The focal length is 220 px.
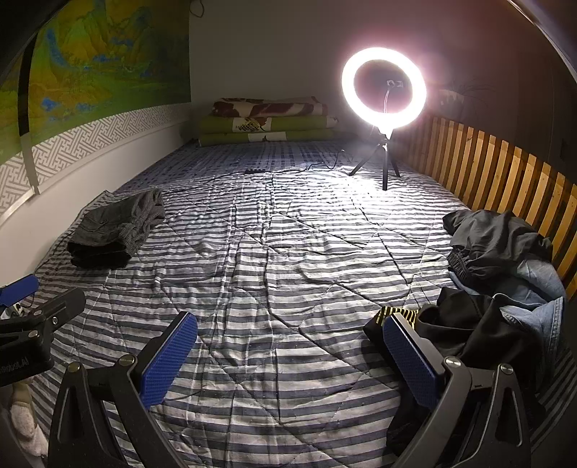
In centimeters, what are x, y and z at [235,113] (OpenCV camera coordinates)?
(-35.5, -89.9, 128.2)

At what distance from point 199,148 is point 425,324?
1.51 meters

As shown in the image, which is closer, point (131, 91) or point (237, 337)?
point (237, 337)

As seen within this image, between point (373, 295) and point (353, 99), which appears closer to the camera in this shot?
point (373, 295)

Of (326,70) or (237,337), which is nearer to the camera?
(237,337)

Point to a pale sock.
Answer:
(25,421)

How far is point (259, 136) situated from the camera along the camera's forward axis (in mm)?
1326

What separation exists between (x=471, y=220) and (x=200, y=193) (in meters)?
0.72

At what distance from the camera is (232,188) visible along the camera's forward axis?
643mm

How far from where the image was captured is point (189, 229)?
0.47m

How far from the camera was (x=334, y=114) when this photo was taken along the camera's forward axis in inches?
60.72

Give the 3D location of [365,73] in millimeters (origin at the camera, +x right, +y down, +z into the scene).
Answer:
(230, -517, 485)

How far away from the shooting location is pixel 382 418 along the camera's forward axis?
165 millimetres

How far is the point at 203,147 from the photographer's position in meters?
1.32

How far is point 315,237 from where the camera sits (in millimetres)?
417

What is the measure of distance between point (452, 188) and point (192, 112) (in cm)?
189.2

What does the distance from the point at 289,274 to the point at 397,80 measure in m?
0.62

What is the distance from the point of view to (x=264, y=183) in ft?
2.16
